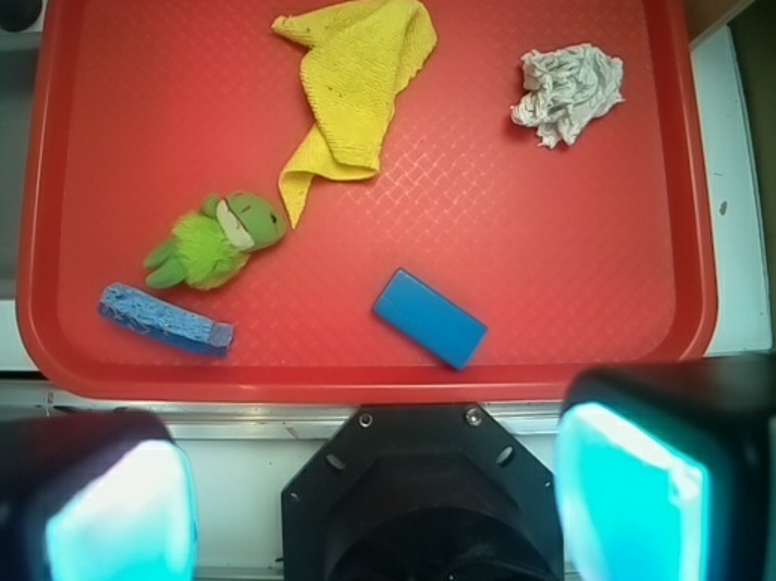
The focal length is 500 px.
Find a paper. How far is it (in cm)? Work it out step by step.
Location: (568, 96)
Endpoints: (565, 144), (570, 46)
Size in the image = √((570 - 565)² + (144 - 46)²) = 98 px
Physical size ≈ 5.9 cm
Depth = focal length · physical size / size in the image = 500 · 5.9 / 98 = 30.1 cm
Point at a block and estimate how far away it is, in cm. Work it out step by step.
Location: (429, 318)
Endpoints: (384, 288), (476, 352)
Size in the image = √((476 - 384)² + (352 - 288)²) = 112 px
Physical size ≈ 6.4 cm
Depth = focal length · physical size / size in the image = 500 · 6.4 / 112 = 28.6 cm
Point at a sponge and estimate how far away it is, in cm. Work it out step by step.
Location: (163, 318)
Endpoints: (103, 297), (228, 345)
Size in the image = √((228 - 103)² + (345 - 297)²) = 134 px
Physical size ≈ 7.6 cm
Depth = focal length · physical size / size in the image = 500 · 7.6 / 134 = 28.4 cm
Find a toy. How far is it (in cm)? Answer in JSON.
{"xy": [210, 241], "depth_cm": 27.7}
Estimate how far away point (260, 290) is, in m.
0.292
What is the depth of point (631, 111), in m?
0.311
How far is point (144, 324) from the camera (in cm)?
27.4
